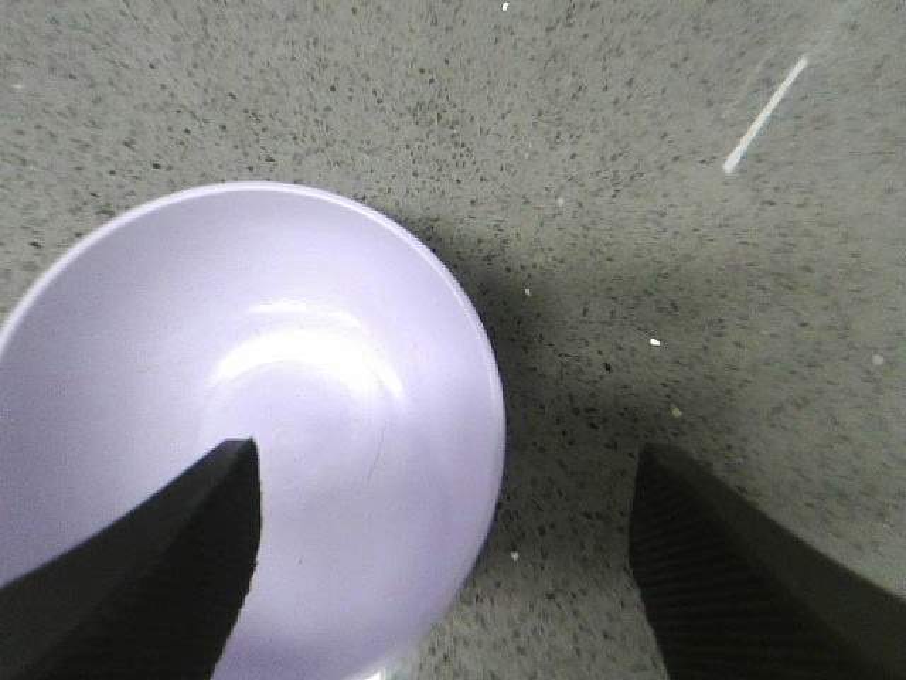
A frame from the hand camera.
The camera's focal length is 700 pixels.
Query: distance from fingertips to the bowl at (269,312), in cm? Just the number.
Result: 12.5
